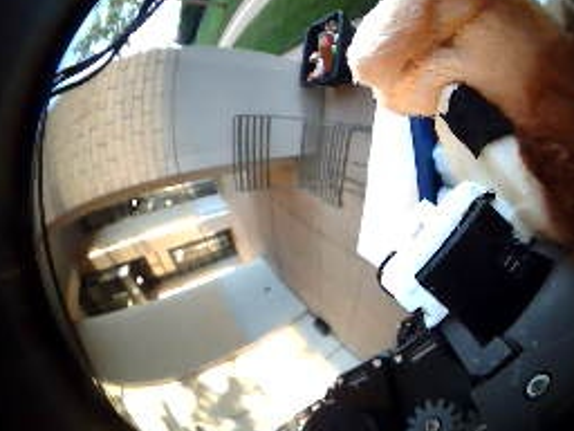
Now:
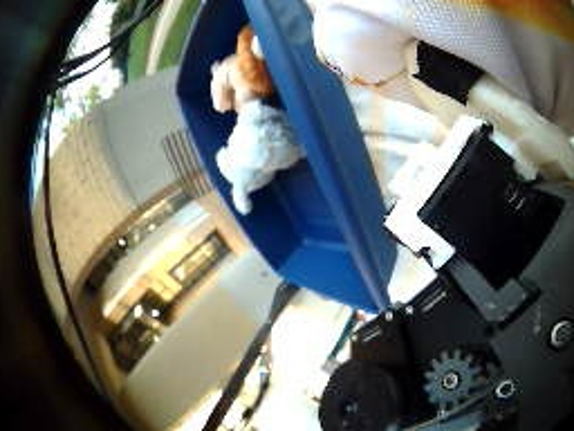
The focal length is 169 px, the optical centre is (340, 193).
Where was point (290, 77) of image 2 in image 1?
moved
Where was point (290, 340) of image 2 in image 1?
[273, 363]
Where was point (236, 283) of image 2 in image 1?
[234, 288]
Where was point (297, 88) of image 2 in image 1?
moved
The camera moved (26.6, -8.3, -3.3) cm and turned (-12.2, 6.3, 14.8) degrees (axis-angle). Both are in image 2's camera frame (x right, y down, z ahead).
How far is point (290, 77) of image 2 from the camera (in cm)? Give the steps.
Same point in image 1: it moved, so can't triangulate
Depth by eye ≈ 7.9 cm
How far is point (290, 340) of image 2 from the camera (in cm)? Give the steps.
Same point in image 1: (273, 363)
Lens distortion: too large to triangulate
Depth by eye ≈ 227.7 cm
